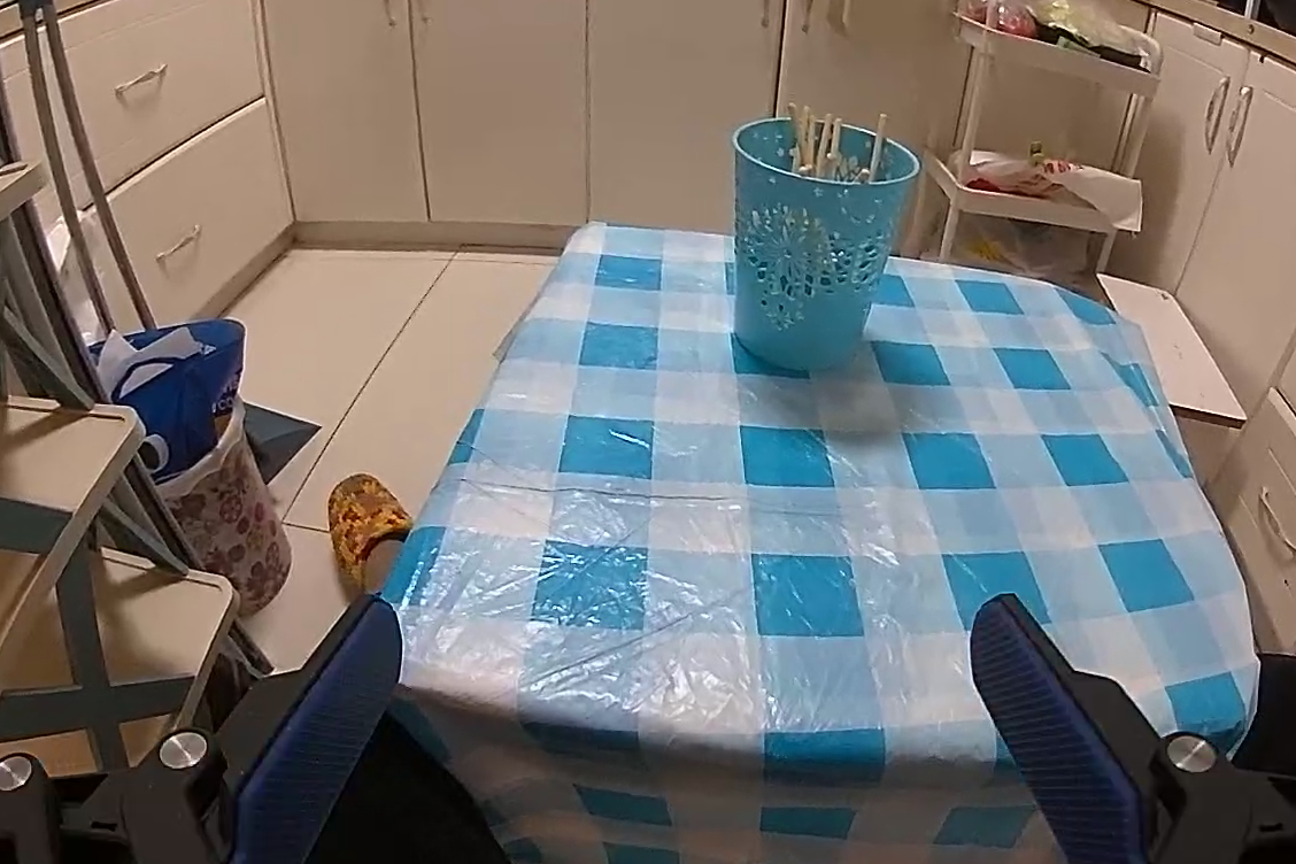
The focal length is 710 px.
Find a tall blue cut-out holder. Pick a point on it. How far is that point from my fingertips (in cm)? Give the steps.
Where the fingertips would meet: at (681, 587), depth ≈ 13.1 cm
Tall blue cut-out holder: at (811, 238), depth ≈ 44.7 cm
Ahead = object depth - fingertip depth = 44.7 - 13.1 = 31.6 cm
Right of the fingertips ≈ 8.4 cm
Down from the fingertips ≈ -14.2 cm
Total distance = √(ahead² + right² + down²) = √(31.6² + 8.4² + (-14.2)²) = 35.6 cm
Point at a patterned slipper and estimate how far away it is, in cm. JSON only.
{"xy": [364, 514], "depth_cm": 80.5}
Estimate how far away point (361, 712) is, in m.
0.092
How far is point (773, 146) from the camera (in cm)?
51.6
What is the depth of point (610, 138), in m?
1.359
